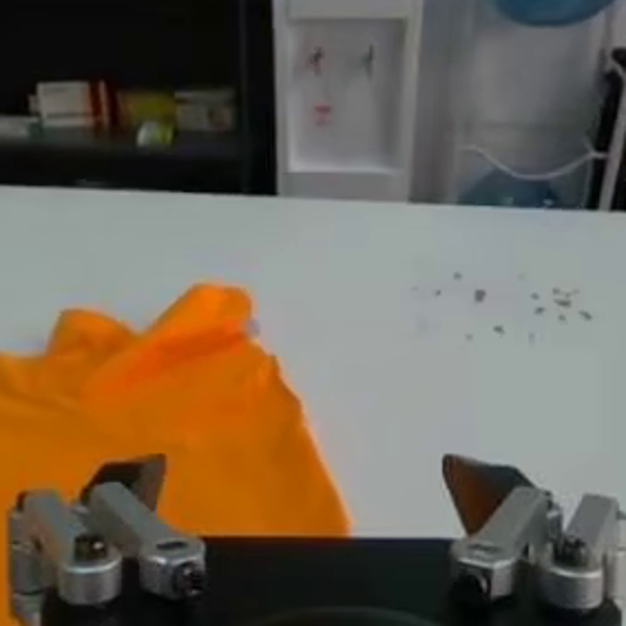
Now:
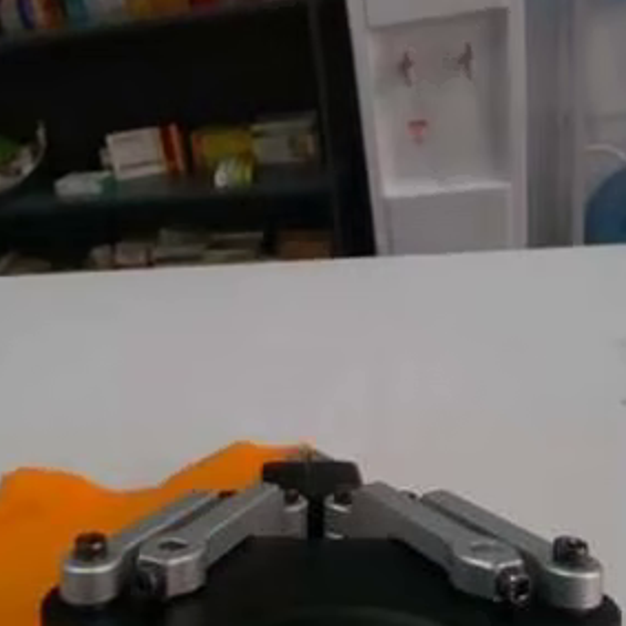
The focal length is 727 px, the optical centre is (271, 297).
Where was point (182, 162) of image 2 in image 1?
[107, 118]
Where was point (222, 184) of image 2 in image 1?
[144, 143]
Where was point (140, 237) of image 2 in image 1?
[61, 183]
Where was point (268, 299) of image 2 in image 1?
[193, 216]
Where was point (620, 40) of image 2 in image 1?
[501, 60]
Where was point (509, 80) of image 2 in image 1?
[403, 82]
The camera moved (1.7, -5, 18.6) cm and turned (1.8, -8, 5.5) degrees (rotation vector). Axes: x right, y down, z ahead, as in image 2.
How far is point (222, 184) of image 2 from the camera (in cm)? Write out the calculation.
In image 1: (144, 143)
Lens distortion: small
Corrected for the turn = (144, 143) rotated by (-1.8, 8, -5.5) degrees = (234, 177)
Parallax in x = 234 − 222 = 12 px
Pixels from centre = 234 − 271 = -37 px
Depth = (focal length × move right − pixels from centre × move ahead) / parallax = (727 × 1.7 − (-37) × 18.6) / 12 = (1235.9 − (-688.2)) / 12 = 1924.1 / 12 = 160.3 cm
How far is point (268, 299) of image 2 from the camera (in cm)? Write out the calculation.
In image 1: (193, 216)
Lens distortion: small
Corrected for the turn = (193, 216) rotated by (-1.8, 8, -5.5) degrees = (289, 242)
Parallax in y = 242 − 299 = -57 px
Pixels from centre = 242 − 297 = -55 px
Depth = (focal length × move down − pixels from centre × move ahead) / parallax = (727 × (-5) − (-55) × 18.6) / (-57) = (-3635 − (-1023)) / (-57) = -2612 / (-57) = 45.8 cm
